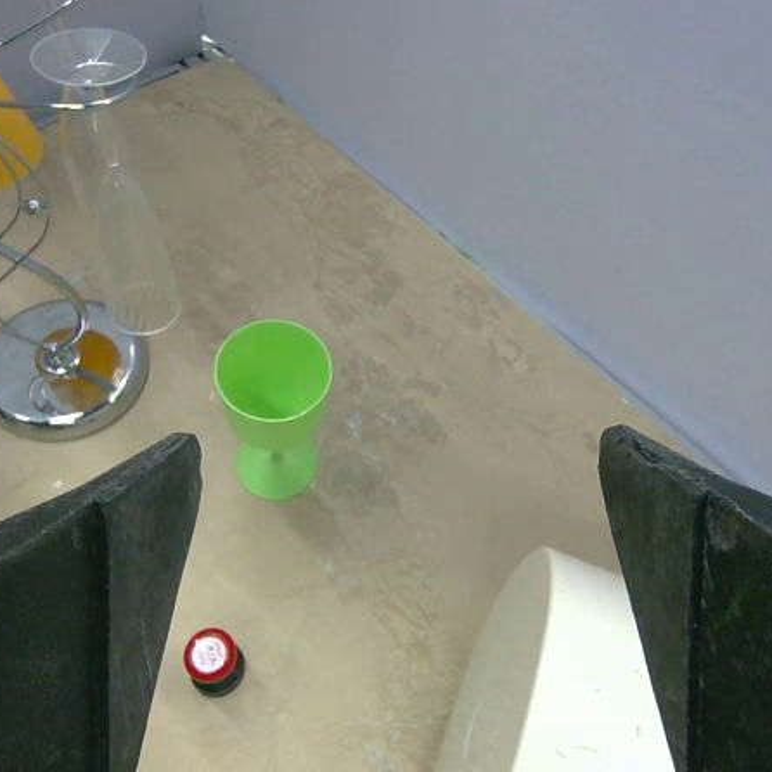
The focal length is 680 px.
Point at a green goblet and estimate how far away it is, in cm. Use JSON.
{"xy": [272, 364], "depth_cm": 53.3}
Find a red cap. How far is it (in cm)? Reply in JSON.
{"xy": [210, 655], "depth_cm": 46.3}
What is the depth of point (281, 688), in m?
0.526
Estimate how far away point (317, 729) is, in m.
0.514
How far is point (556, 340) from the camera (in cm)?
74.6
